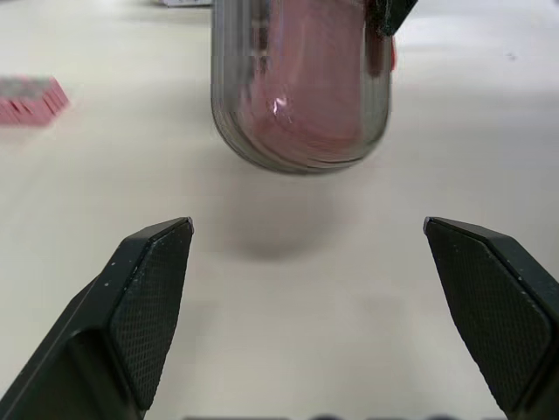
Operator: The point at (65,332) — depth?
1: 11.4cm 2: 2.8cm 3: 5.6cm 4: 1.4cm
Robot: 3
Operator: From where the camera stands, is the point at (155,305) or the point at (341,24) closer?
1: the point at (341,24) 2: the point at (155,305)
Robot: 2
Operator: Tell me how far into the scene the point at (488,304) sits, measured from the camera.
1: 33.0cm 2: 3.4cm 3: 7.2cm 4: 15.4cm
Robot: 3
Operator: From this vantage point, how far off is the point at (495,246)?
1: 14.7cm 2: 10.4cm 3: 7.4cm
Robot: 3
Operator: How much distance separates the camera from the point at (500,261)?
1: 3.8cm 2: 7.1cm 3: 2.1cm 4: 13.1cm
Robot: 2
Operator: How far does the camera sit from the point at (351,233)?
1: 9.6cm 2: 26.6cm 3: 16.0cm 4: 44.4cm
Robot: 3
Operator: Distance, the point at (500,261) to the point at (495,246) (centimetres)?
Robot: 0.4cm
